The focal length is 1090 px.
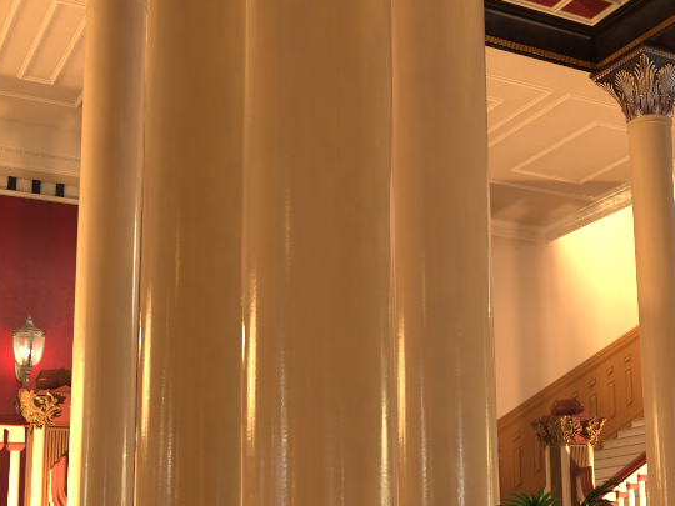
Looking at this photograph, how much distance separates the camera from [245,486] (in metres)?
2.31

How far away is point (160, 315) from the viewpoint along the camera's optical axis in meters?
3.12

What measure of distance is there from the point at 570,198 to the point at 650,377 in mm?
5467

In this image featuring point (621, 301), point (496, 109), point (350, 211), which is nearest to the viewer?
point (350, 211)

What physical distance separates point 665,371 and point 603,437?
6.25m

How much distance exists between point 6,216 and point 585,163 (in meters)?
6.12

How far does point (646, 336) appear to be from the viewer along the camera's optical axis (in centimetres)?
819

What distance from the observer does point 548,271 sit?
14.3 metres

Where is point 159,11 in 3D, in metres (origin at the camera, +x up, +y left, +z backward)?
(0.71, 0.53, -3.41)

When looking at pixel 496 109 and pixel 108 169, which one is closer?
pixel 108 169

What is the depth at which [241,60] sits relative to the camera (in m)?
3.36

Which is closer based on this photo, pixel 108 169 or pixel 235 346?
pixel 235 346

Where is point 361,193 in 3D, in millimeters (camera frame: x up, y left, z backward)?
(130, -57, -2434)

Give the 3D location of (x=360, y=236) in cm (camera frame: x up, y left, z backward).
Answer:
(3, -5, -240)

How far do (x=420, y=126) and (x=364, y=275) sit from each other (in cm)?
137

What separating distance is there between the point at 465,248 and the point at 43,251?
8.41 metres

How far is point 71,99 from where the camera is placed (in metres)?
10.6

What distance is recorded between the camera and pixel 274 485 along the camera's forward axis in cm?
225

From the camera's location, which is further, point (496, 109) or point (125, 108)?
point (496, 109)

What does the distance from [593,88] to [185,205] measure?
7802mm

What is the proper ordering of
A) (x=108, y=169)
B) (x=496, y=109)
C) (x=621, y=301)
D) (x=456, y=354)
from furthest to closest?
1. (x=621, y=301)
2. (x=496, y=109)
3. (x=108, y=169)
4. (x=456, y=354)

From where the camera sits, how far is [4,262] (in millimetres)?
11080

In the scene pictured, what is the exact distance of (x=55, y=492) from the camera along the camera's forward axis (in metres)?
6.99
